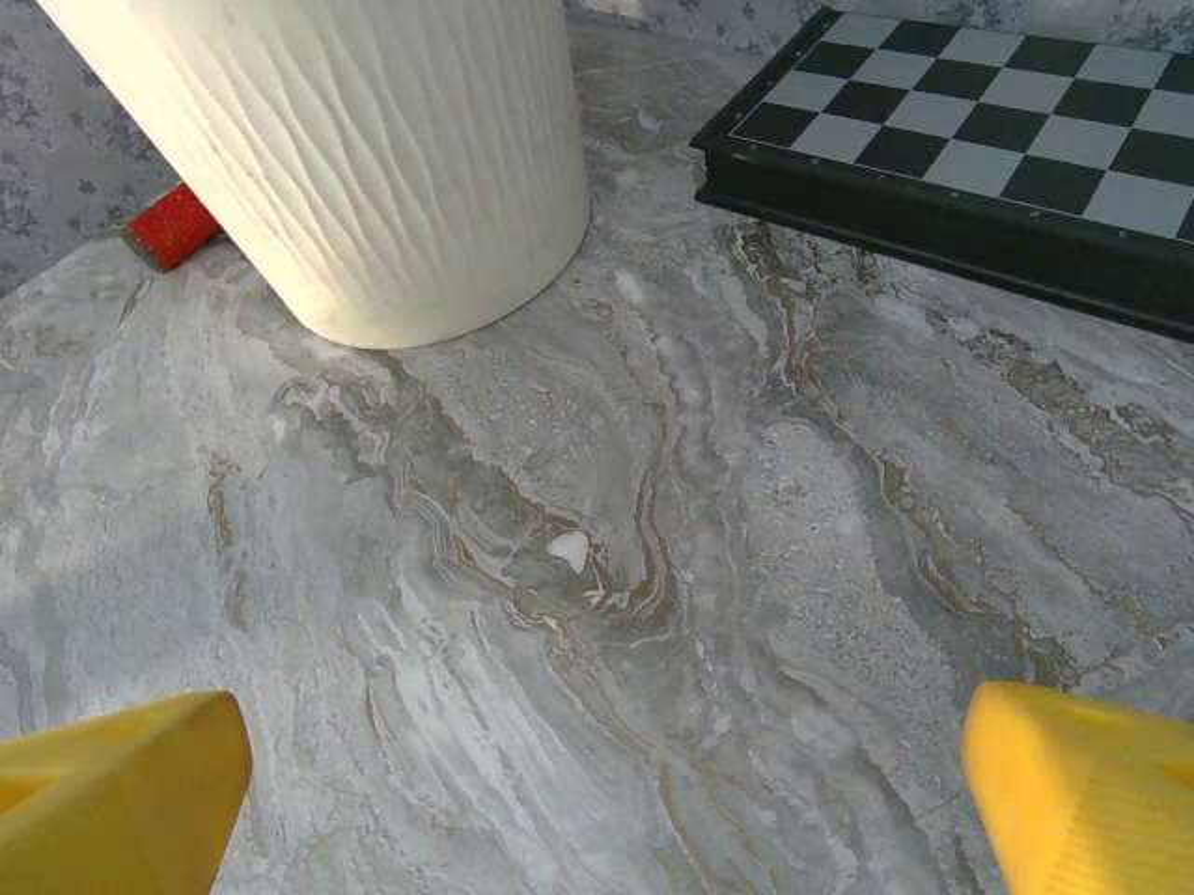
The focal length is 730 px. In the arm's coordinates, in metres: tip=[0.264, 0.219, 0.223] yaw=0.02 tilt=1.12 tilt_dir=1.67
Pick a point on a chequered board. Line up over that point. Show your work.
Chequered board: at (1075, 129)
Going straight down, the gripper lands: below the image
Gap right in the image ~ 0.239 m
Gap up in the image ~ 0.347 m
Image right, in the arm's axes = (cos(yaw), sin(yaw)) = (cos(0.02), sin(0.02)) = (1.000, 0.020)
Image up, in the arm's axes = (-sin(yaw), cos(yaw)) = (-0.020, 1.000)
Move = gap right * image right + gap up * image up = 0.239 * (1.000, 0.020) + 0.347 * (-0.020, 1.000) = (0.232, 0.352) m
New position = tip + move = (0.264, 0.219) + (0.232, 0.352) = (0.496, 0.571) m
Distance to move = sqrt(0.232**2 + 0.352**2) = 0.422 m
Lined up to begin with (within 0.02 m)? 0.422 >= 0.02, so no
